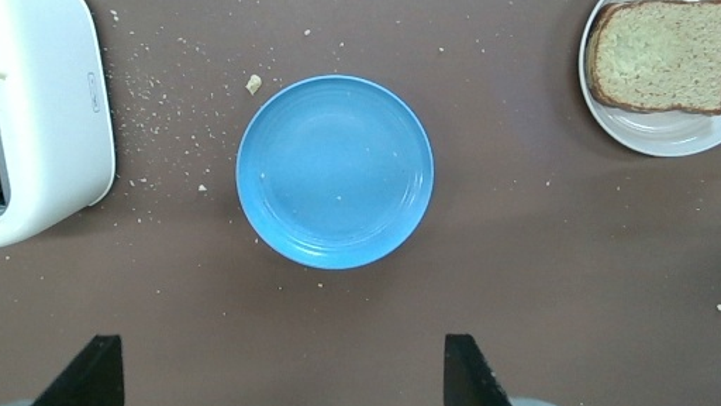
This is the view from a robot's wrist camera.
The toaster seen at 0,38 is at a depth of 39 cm.
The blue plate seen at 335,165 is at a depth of 56 cm.
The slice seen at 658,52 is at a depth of 53 cm.
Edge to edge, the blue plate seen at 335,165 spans 20 cm.
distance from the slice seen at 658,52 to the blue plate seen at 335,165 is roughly 34 cm
